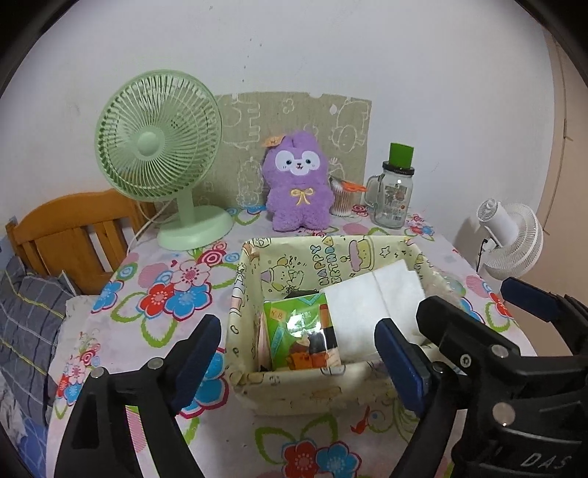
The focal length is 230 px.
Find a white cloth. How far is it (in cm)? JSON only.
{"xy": [371, 313], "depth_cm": 17.4}
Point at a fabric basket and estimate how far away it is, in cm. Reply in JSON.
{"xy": [312, 393], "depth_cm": 12.5}
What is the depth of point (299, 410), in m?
0.143
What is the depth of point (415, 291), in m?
0.169
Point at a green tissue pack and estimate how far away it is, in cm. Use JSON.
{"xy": [300, 336], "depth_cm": 16.8}
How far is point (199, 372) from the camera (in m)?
0.079
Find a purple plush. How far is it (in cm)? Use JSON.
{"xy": [297, 183], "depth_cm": 42.0}
